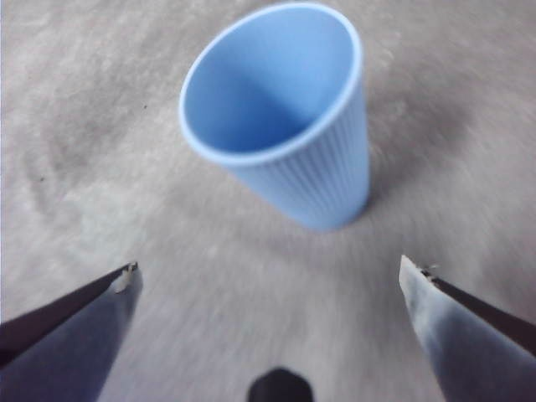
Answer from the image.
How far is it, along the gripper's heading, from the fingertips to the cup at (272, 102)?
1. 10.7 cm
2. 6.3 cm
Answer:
1. 10.7 cm
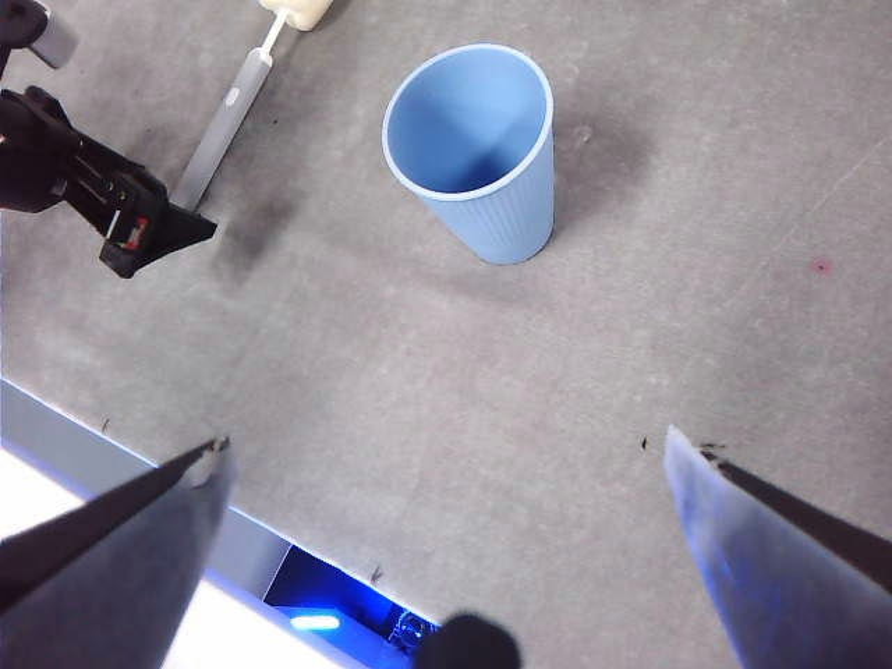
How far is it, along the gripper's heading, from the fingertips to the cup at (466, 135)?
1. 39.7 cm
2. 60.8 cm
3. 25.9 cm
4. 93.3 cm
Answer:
3. 25.9 cm
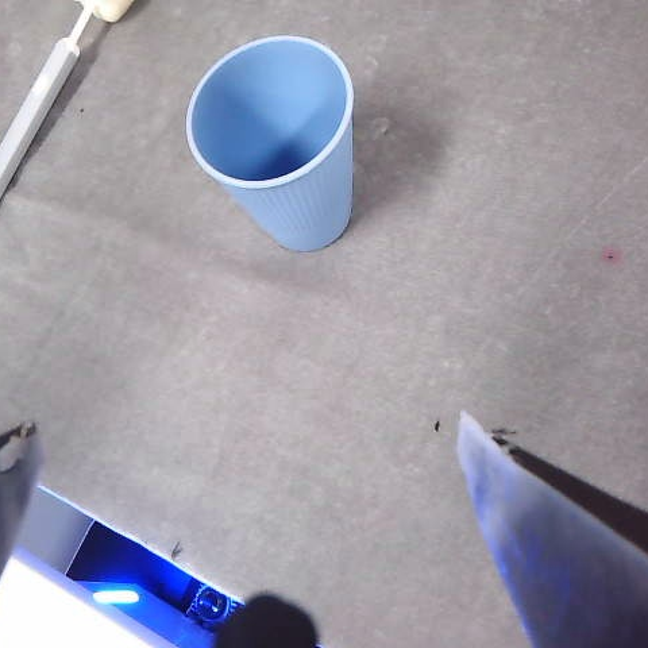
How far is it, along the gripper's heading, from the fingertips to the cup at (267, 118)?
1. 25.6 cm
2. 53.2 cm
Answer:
1. 25.6 cm
